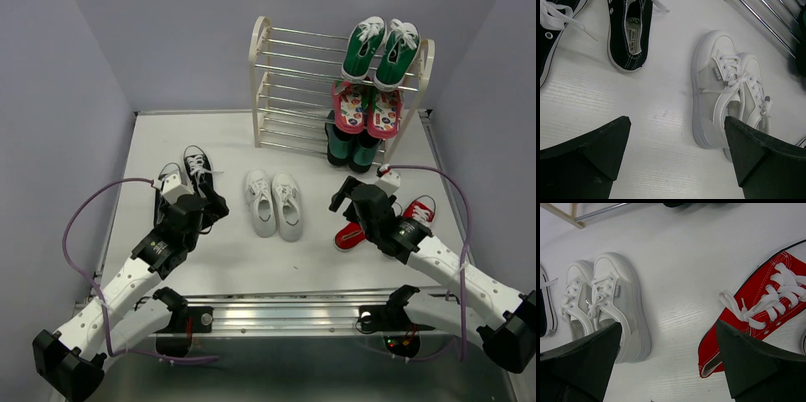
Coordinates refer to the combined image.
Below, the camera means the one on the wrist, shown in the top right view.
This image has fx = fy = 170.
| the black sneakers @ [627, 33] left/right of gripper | left |
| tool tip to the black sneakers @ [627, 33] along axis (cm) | 14.5 |
